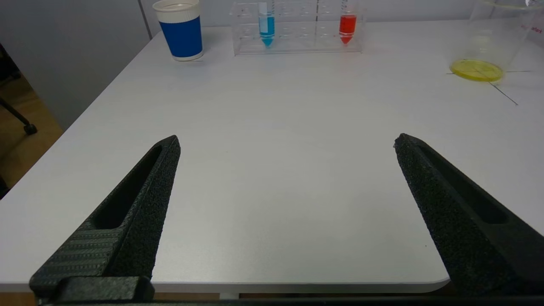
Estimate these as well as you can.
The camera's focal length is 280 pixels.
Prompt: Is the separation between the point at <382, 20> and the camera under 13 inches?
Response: no

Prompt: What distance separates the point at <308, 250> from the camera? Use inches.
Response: 8.9 inches

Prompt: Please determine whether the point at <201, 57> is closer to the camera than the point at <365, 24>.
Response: yes

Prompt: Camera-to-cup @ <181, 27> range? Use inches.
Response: 18.4 inches

